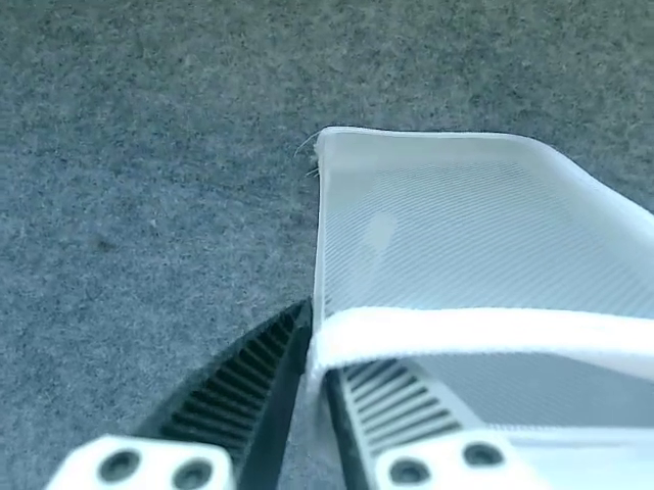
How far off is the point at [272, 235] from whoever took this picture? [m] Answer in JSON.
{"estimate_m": 0.281}

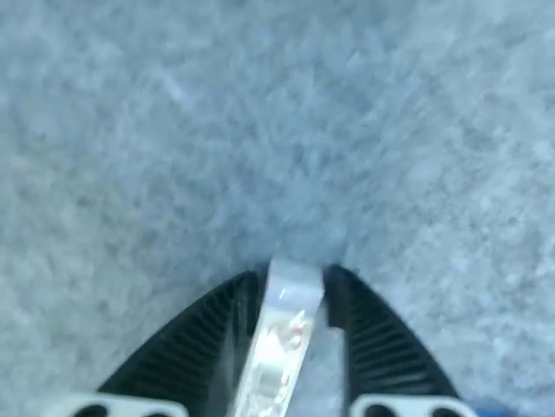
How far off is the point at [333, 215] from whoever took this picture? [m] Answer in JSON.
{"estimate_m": 0.110}

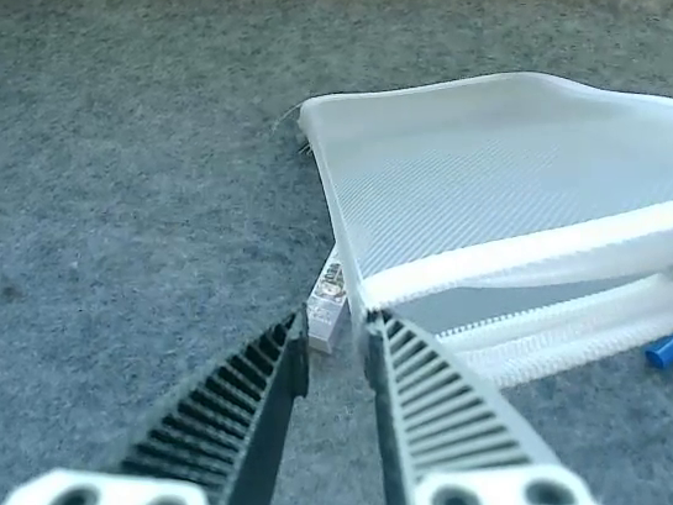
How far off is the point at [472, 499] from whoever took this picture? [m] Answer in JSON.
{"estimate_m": 0.073}

